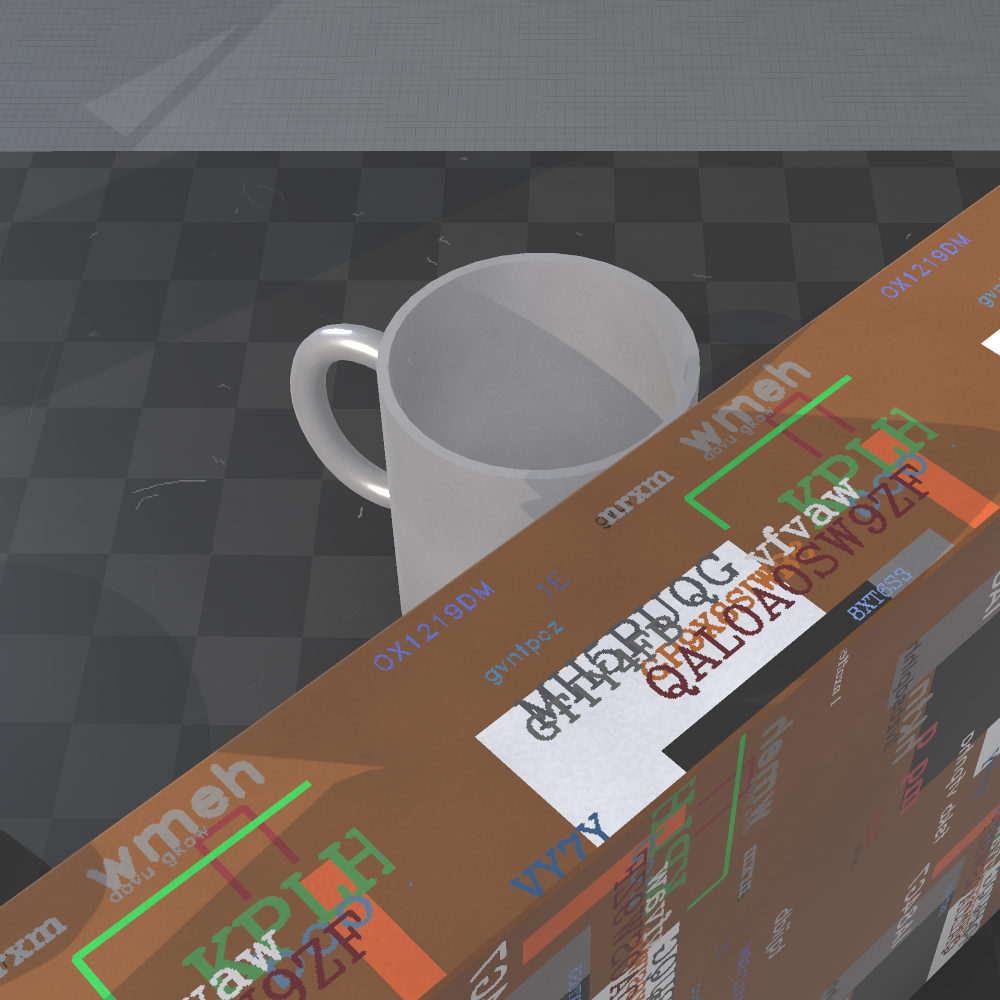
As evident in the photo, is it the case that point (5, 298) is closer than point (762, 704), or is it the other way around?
point (762, 704)

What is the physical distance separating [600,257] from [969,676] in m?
0.328

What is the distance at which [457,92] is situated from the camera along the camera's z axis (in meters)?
2.147

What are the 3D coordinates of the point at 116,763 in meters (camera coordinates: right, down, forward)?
(-0.105, 0.072, 0.506)

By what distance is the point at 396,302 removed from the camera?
2.054ft

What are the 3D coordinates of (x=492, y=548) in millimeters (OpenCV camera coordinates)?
(-2, 12, 463)

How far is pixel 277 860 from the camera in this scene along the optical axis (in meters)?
0.258

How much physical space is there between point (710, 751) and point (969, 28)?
2096 mm

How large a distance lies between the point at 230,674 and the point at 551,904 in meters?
0.282

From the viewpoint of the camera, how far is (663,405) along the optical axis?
50.4cm

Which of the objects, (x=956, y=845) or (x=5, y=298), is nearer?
(x=956, y=845)

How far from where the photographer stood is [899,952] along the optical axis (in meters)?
0.419

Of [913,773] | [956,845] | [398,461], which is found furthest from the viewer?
[398,461]

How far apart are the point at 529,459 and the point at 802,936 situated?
0.738 feet

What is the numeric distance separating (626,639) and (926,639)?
0.186ft

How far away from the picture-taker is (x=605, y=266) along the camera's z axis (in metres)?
0.491

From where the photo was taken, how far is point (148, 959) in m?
0.248

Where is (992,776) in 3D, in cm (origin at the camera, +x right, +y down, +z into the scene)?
(10.3, 5.8, 38.8)

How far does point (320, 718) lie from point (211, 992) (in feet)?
0.148

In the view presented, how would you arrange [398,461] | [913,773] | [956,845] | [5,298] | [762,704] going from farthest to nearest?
[5,298], [398,461], [956,845], [913,773], [762,704]

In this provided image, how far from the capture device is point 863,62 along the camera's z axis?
2166 mm

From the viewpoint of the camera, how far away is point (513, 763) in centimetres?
26.7

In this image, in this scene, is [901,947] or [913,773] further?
[901,947]
